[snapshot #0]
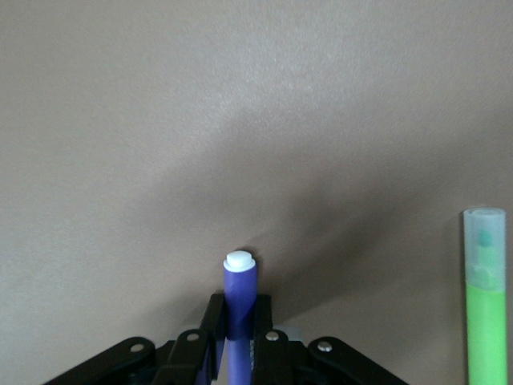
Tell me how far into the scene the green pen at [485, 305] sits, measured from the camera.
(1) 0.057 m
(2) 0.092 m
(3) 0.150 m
3
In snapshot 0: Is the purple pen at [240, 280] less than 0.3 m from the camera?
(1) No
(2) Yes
2
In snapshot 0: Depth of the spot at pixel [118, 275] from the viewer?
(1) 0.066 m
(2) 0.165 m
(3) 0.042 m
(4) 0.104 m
2
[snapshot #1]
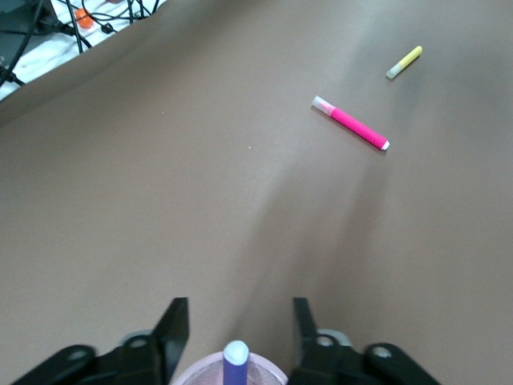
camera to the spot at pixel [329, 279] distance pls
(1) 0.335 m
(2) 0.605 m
1
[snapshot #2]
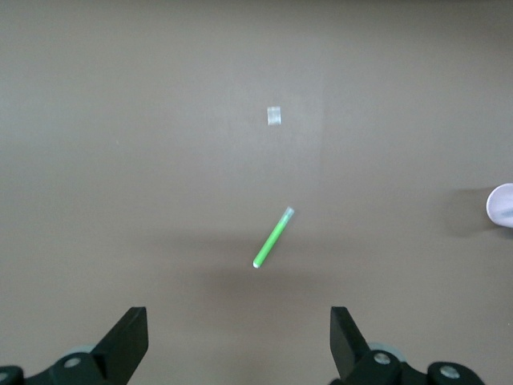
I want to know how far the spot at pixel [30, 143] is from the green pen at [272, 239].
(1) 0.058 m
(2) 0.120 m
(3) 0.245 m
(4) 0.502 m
4
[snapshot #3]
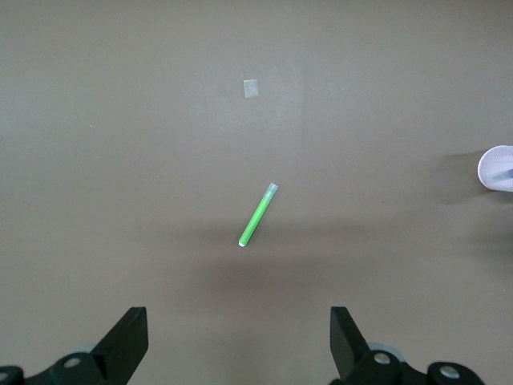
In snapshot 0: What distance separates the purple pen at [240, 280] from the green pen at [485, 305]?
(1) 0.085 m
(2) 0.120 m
2
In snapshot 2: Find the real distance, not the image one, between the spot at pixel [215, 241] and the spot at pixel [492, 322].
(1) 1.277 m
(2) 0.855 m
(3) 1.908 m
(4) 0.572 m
4
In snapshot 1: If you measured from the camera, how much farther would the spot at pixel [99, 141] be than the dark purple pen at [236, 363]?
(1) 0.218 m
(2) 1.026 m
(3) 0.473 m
1
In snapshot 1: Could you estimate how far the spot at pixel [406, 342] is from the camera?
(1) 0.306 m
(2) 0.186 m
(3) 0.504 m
1
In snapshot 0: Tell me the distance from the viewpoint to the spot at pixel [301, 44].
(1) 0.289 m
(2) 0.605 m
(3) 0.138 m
3
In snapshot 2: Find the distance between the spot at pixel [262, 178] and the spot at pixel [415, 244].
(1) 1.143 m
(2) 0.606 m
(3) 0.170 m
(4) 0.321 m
4
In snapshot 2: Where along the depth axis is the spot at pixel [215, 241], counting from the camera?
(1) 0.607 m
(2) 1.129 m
1
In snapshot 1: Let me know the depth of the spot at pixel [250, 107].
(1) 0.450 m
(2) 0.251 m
1
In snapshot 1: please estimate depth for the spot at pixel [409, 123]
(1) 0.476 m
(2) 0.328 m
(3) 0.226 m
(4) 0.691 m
1
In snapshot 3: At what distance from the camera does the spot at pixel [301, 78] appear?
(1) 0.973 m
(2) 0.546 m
2
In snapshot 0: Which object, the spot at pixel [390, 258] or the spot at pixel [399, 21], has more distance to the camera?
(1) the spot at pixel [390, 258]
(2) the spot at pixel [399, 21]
1
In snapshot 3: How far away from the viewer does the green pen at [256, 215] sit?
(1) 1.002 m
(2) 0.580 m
2
